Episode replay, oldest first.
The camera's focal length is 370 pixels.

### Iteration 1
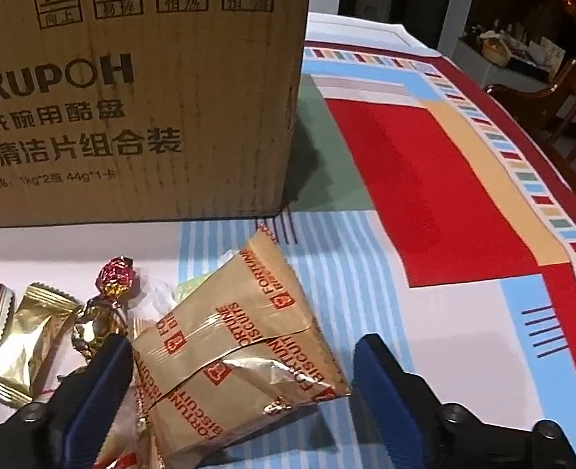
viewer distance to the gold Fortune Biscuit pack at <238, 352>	9 centimetres
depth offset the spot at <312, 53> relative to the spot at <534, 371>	22 centimetres
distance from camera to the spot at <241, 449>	11 centimetres

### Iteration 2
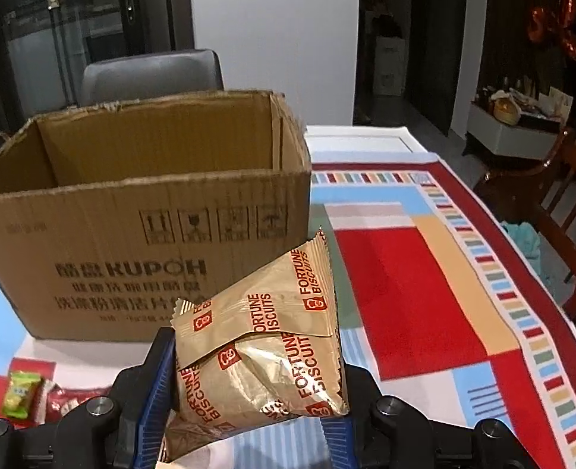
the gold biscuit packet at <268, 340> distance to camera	9 centimetres
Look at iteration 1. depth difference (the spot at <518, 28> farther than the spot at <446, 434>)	170 centimetres
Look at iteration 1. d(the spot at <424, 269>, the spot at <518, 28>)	256 centimetres

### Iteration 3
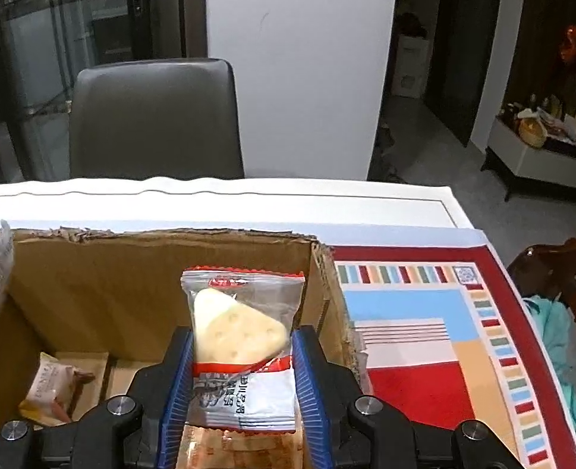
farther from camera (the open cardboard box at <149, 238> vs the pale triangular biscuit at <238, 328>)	The open cardboard box

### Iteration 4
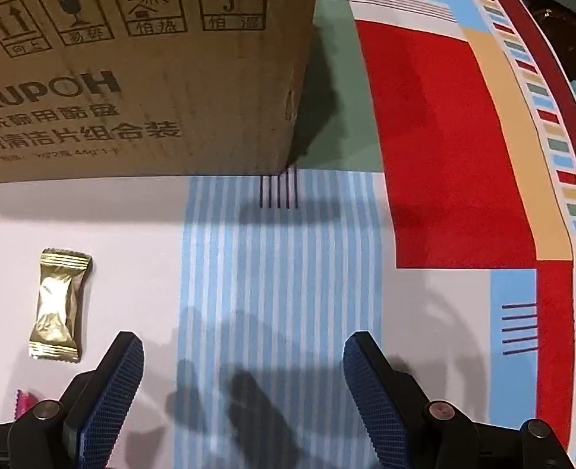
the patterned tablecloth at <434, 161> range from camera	20 centimetres
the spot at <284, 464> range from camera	15 centimetres
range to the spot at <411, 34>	24 centimetres

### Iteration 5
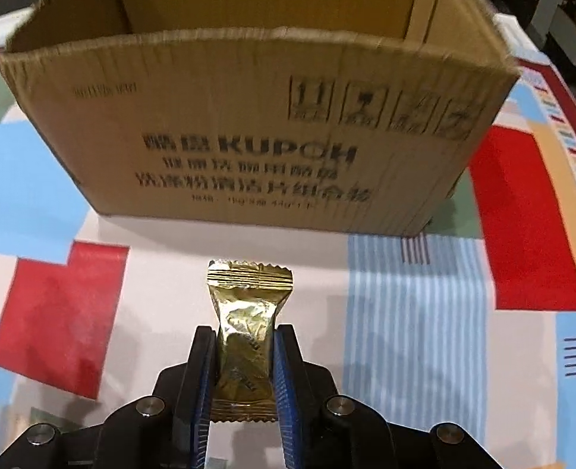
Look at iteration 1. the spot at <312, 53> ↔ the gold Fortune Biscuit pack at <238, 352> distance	36 centimetres
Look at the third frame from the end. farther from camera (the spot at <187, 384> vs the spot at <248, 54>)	The spot at <248, 54>
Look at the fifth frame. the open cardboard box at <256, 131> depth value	16 centimetres
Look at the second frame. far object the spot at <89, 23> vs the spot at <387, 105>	The spot at <387, 105>
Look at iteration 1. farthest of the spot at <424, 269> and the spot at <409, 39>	The spot at <409, 39>
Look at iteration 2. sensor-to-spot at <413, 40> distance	285 centimetres
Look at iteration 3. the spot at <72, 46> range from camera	106 centimetres
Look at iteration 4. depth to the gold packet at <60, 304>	15 centimetres
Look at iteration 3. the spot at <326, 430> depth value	7 centimetres
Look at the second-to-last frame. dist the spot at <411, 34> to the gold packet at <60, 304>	29 centimetres
